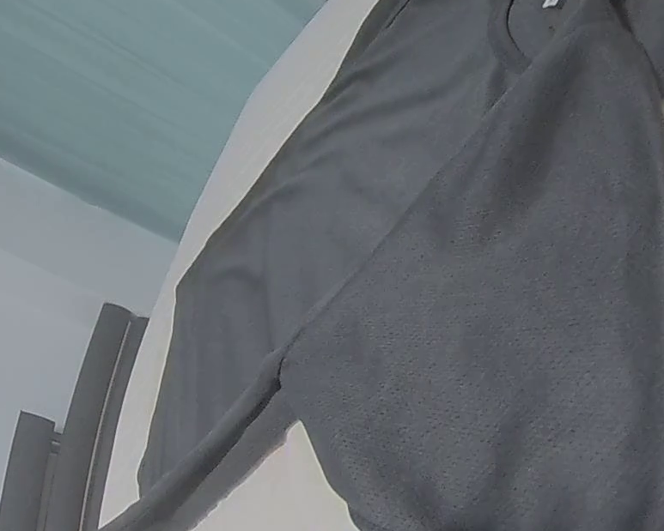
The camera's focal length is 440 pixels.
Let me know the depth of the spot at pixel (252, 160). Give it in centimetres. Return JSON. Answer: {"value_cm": 72.2}
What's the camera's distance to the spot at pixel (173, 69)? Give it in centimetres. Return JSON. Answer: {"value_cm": 198.7}
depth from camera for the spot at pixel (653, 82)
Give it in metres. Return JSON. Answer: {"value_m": 0.109}
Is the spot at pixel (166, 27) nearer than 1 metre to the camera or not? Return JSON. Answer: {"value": false}
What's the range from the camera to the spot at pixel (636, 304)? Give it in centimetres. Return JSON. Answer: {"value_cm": 8.7}
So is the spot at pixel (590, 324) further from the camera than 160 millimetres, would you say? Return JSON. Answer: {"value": false}
